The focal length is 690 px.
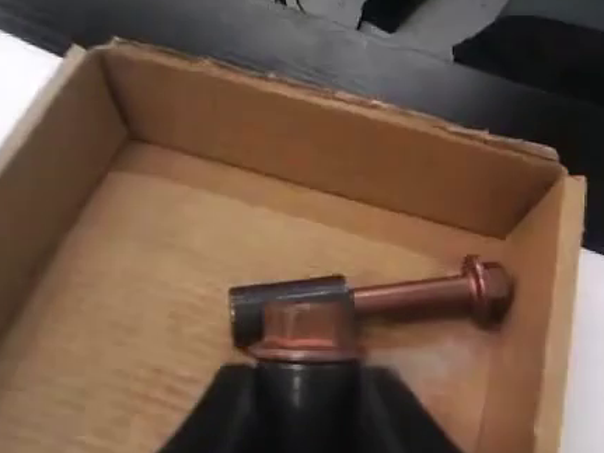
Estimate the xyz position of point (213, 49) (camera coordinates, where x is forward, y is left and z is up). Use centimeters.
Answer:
(29.4, 3.8, 7.5)

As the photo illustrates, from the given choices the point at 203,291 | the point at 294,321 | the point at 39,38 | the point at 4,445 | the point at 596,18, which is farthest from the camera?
the point at 596,18

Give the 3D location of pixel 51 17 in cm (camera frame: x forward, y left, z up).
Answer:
(30.3, 10.9, 9.1)

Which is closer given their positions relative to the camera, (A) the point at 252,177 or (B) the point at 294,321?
(B) the point at 294,321

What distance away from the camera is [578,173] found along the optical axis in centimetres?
25.9

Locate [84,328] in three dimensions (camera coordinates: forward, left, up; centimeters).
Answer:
(22.0, 6.9, -3.2)

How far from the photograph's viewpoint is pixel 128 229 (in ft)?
0.79

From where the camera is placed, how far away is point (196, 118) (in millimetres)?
237

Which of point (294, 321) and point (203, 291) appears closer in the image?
point (294, 321)

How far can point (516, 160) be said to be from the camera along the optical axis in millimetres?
207

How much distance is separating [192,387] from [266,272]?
4.5cm

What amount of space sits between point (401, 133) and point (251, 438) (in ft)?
0.43

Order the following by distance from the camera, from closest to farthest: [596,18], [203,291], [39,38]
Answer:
[203,291], [39,38], [596,18]

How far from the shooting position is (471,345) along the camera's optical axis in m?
0.22

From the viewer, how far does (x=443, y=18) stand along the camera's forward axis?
1355 mm

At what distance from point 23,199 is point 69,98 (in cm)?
3.7

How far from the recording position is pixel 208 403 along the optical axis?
100 mm

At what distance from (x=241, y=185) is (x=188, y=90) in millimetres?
42

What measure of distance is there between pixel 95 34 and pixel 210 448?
248 mm

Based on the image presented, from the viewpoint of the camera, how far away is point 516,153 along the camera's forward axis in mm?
206

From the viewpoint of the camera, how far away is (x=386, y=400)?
102mm

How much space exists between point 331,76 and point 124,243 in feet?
0.37

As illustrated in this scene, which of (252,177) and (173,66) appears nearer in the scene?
(173,66)
